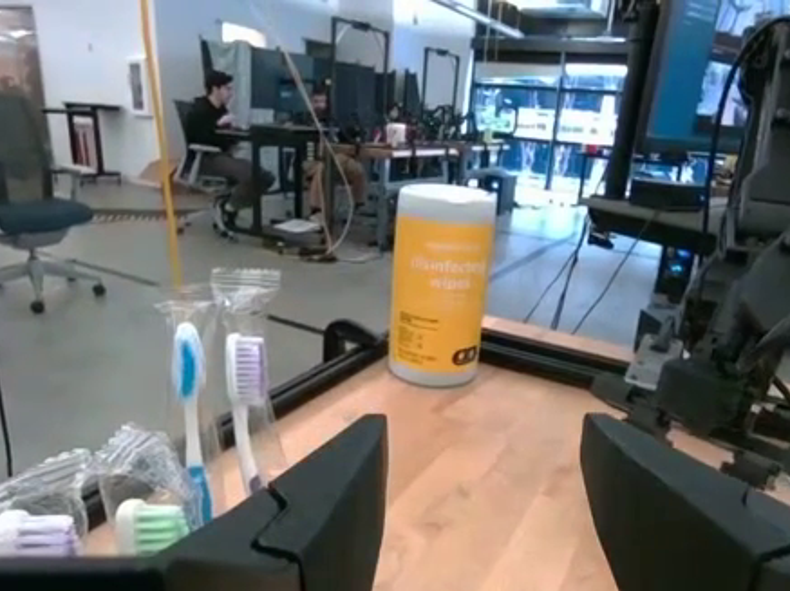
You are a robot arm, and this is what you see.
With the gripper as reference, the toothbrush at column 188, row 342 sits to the left.
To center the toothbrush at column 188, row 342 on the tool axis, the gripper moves 11 centimetres left and 3 centimetres down.
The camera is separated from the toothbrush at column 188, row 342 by 24 centimetres.
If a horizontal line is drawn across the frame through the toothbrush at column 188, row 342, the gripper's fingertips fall below it.
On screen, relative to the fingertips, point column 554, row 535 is lower.
